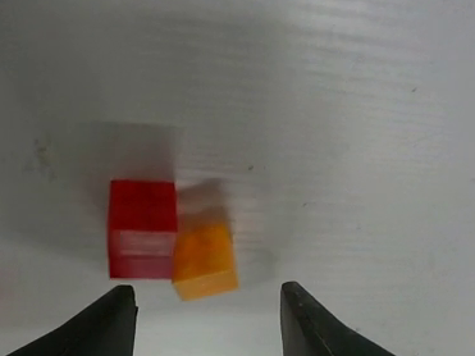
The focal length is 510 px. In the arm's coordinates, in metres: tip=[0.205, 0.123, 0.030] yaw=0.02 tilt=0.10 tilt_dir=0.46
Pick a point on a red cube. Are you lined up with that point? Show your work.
Red cube: pixel (141, 236)
Going straight down, the gripper lands at: (205, 270)
Gap right in the image ≈ -0.014 m
Gap up in the image ≈ 0.036 m
Image right, in the arm's axes = (cos(yaw), sin(yaw)) = (cos(0.02), sin(0.02)) = (1.000, 0.020)
Image up, in the arm's axes = (-sin(yaw), cos(yaw)) = (-0.020, 1.000)
Move = gap right * image right + gap up * image up = -0.014 * (1.000, 0.020) + 0.036 * (-0.020, 1.000) = (-0.015, 0.036) m
New position = tip + move = (0.205, 0.123) + (-0.015, 0.036) = (0.190, 0.159) m
Length of the move = sqrt((-0.015)^2 + 0.036^2) = 0.039 m
Lined up (within 0.02 m)? 0.039 >= 0.02, so no
